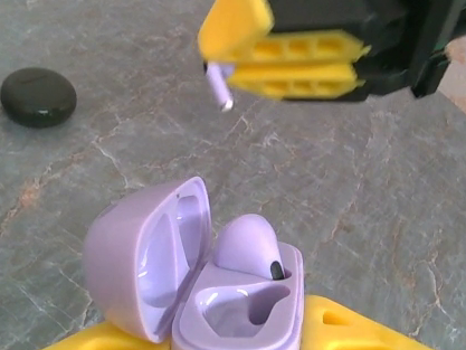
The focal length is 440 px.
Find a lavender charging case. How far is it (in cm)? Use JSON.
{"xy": [155, 282], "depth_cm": 7.3}
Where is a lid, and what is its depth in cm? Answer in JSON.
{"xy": [148, 245], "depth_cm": 7.0}
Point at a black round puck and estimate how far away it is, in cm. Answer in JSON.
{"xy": [39, 97], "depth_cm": 29.6}
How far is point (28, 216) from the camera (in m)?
0.258
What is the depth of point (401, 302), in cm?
33.1
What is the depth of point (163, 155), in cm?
33.2
